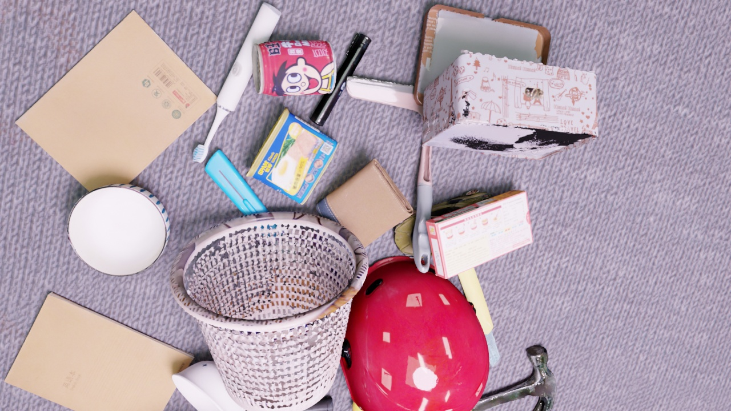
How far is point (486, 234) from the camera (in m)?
0.691
